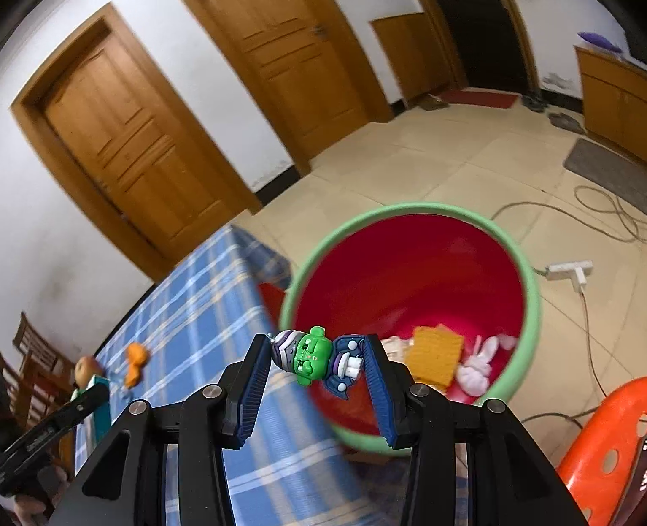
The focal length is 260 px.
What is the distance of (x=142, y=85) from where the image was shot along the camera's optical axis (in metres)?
1.13

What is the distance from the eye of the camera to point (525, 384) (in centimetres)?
45.8

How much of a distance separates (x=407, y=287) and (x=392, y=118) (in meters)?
2.06

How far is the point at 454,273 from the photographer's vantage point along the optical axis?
0.983ft

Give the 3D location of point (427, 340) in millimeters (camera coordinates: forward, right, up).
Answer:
(360, 158, -116)

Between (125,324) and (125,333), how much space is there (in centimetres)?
3.0

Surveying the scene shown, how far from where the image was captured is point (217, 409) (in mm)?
65

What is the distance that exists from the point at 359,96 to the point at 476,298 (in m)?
2.20

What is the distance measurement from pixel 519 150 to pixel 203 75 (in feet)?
6.15

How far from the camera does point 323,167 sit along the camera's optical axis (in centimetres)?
180.0

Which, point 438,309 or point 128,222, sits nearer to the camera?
point 438,309

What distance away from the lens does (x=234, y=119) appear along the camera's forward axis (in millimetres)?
1420

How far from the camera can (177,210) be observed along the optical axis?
1.73m

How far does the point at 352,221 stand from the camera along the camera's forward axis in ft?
0.98

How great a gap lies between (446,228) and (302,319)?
187mm

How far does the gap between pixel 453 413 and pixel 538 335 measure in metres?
0.12

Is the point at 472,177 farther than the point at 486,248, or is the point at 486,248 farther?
the point at 472,177

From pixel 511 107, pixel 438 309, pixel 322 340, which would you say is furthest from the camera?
pixel 511 107

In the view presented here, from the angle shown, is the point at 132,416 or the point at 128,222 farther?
the point at 128,222

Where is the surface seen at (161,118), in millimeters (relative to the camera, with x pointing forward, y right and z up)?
(1333, -1102, 1007)

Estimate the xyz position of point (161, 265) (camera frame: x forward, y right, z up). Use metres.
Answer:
(1.750, -1.256, -0.009)

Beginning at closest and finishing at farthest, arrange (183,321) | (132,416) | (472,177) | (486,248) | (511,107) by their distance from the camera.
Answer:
(132,416) < (486,248) < (183,321) < (472,177) < (511,107)

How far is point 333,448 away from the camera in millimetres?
137
